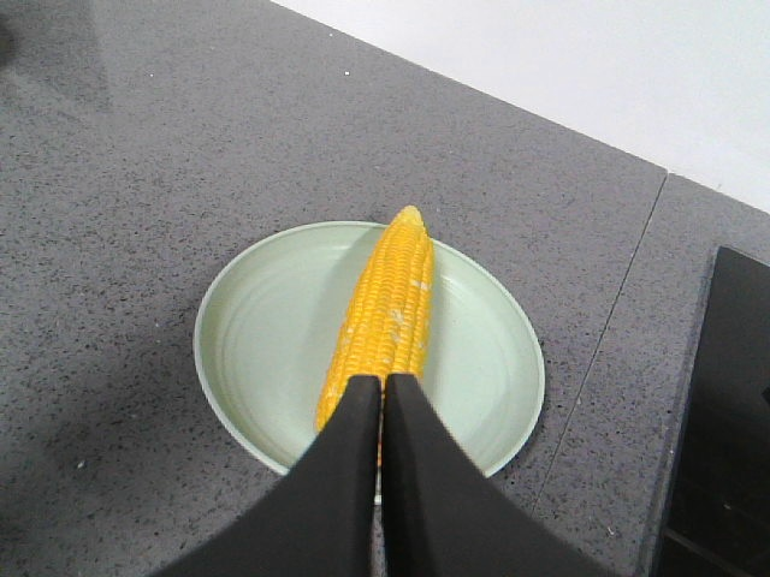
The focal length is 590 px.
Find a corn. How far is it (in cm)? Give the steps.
Location: (383, 331)
Opposite edges: (347, 312), (428, 336)
Apparent size = sqrt((428 - 347)**2 + (336 - 312)**2) = 84 px
Actual size ~ 4.6 cm
Distance from the camera = focal length * actual size / apparent size = 590 * 4.6 / 84 = 32.3 cm
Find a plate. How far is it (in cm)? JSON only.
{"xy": [271, 311], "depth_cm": 35.7}
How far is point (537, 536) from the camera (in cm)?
6.4
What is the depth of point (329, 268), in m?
0.390
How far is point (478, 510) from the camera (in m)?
0.068
